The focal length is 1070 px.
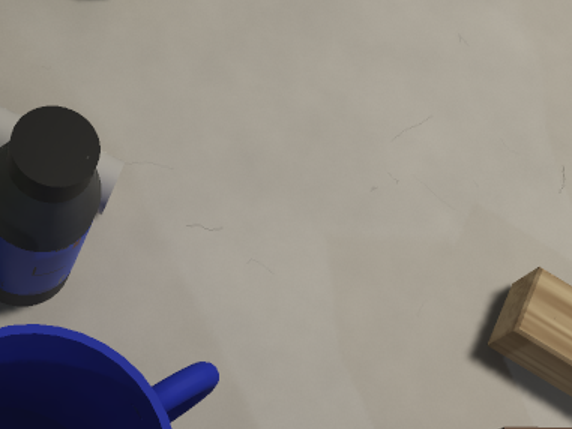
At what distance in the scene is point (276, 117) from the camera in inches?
19.95

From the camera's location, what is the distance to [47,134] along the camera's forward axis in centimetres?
34.7

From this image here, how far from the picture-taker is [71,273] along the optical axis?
0.442 m

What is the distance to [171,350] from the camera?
1.456 ft

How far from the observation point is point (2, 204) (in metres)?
0.359

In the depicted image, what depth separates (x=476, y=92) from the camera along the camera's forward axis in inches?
21.73
